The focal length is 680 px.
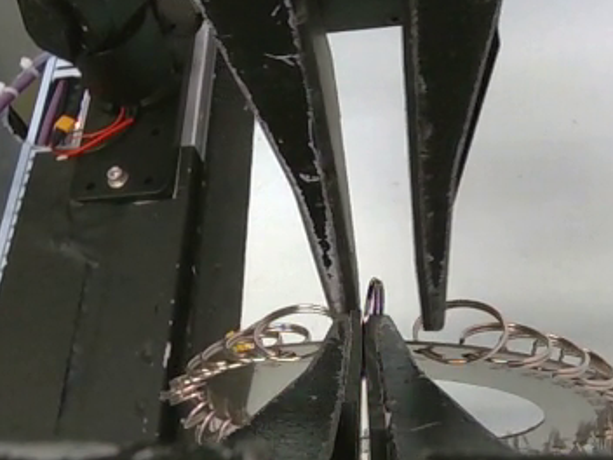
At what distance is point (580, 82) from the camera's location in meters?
0.448

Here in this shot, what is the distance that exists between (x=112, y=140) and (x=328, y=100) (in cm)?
37.7

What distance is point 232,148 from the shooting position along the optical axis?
0.485 m

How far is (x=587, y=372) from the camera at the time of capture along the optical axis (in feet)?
0.547

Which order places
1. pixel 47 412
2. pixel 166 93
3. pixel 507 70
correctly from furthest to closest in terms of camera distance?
1. pixel 166 93
2. pixel 507 70
3. pixel 47 412

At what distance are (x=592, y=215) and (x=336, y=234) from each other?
30.3 centimetres

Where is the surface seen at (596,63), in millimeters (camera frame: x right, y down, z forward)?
(199, -114, 453)

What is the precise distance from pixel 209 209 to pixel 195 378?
27.8 cm

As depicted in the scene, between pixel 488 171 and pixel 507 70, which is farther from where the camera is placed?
pixel 507 70

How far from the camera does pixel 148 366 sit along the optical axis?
0.404 m

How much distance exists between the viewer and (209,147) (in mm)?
490

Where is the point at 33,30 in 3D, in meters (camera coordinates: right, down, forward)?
(-0.165, -0.121, 0.433)

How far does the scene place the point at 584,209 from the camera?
15.79 inches

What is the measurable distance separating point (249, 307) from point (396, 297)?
3.48 inches

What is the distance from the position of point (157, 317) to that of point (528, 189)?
241 millimetres

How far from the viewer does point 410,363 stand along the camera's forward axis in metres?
0.109

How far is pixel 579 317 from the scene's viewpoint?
36.9 centimetres

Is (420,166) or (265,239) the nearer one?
(420,166)

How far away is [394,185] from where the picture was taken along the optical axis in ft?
1.435

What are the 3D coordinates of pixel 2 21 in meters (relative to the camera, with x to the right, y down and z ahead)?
(-0.250, -0.172, 0.591)

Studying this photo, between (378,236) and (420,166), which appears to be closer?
(420,166)

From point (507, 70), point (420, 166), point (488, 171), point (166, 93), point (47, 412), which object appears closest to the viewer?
point (420, 166)

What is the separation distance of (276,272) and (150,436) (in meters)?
0.118
